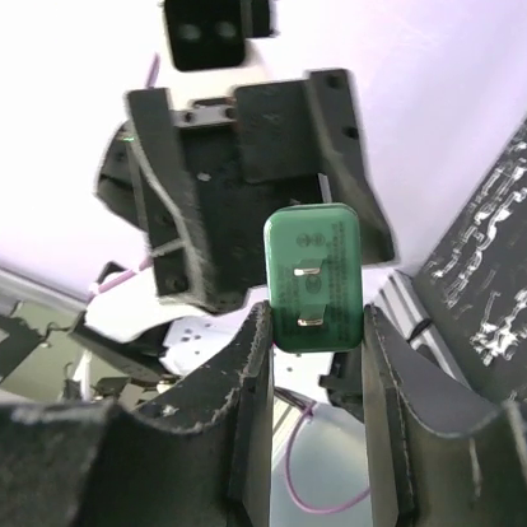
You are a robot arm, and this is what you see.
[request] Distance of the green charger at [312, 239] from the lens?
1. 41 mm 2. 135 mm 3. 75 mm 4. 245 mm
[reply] 2.
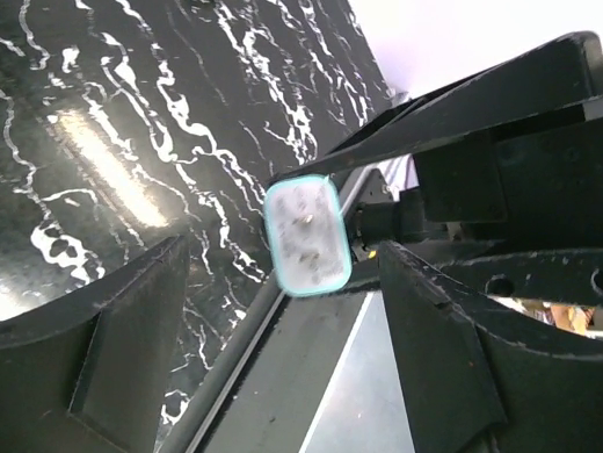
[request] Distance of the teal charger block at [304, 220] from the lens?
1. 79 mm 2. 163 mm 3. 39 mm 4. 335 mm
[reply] 2.
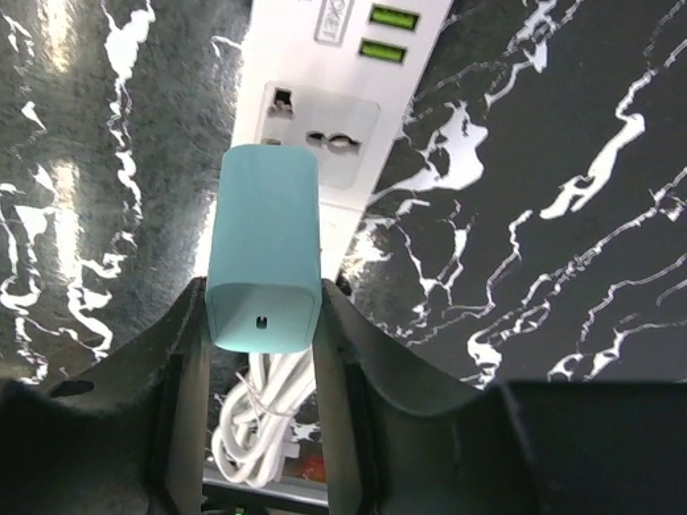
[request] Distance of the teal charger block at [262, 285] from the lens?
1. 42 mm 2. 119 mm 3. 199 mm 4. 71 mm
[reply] 2.
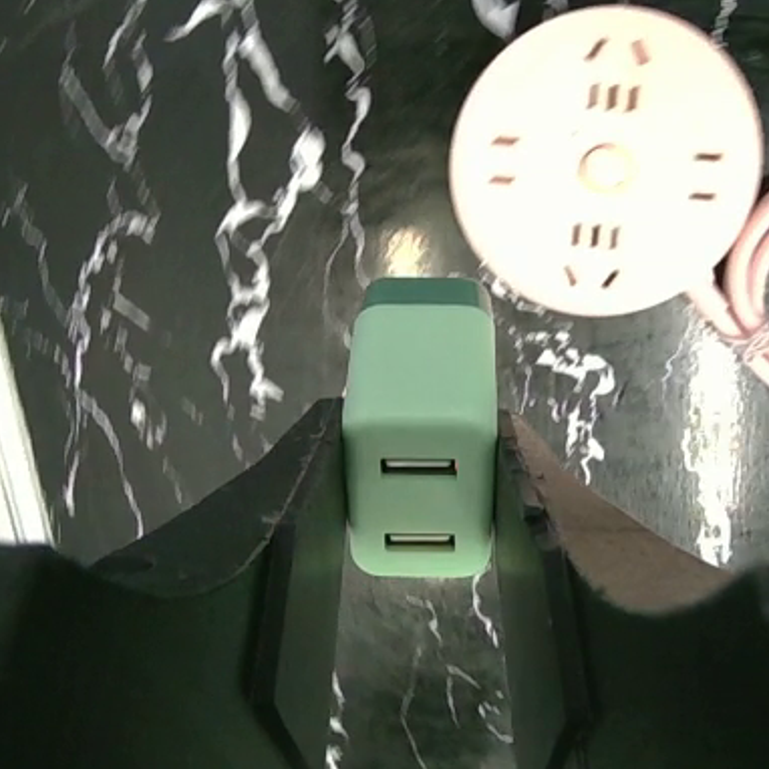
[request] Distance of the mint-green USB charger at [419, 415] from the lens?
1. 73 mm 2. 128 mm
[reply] 2.
